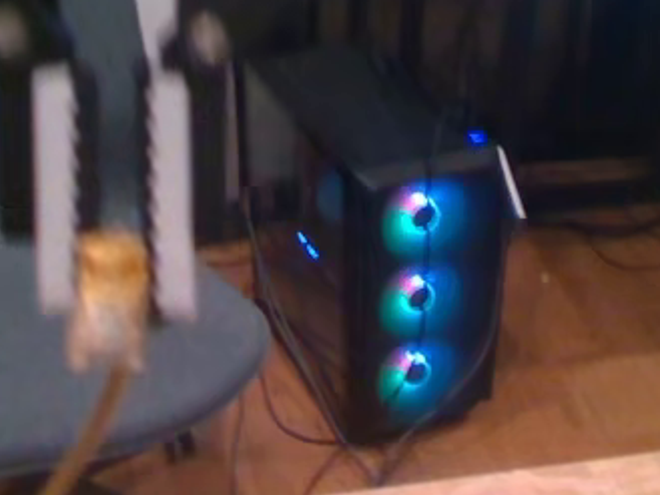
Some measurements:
need distance point [528, 279] to point [344, 361]
[m] Tell me briefly.
Close to 0.64 meters.
need distance point [17, 317] to point [412, 415]
[m] Tell me briefly.
Close to 0.78 meters.
need distance point [626, 99] to point [352, 205]
[m] Tell me briefly.
Close to 1.10 meters.
Can you tell how far point [412, 415] is from the camera in m? Tell me briefly.
1.99 meters, roughly.
Point [444, 313] is how far from the camera in m? Tell me briefly.
Point [444, 313] sits about 1.90 meters away.
In this image, is point [626, 99] over 2 meters away from the camera? Return a boolean.
True
Quick one: depth of point [17, 317] in m? Tell me briefly.
1.42 meters.
